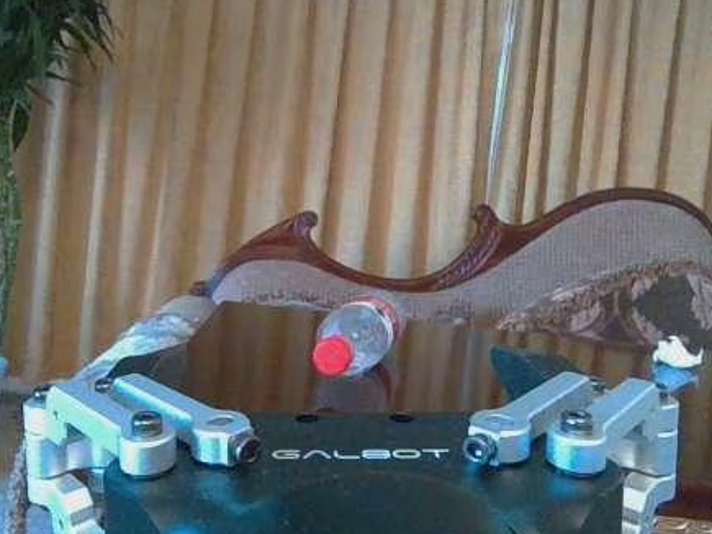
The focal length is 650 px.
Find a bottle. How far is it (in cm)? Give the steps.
Location: (357, 334)
Edges: (339, 306), (370, 368)
Apparent size = √((370 − 339)² + (368 − 306)²) = 69 px
Physical size ≈ 6.4 cm
Depth = focal length × physical size / apparent size = 650 × 6.4 / 69 = 60.3 cm
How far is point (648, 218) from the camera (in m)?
2.018
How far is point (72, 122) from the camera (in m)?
2.571
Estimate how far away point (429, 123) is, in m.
2.570
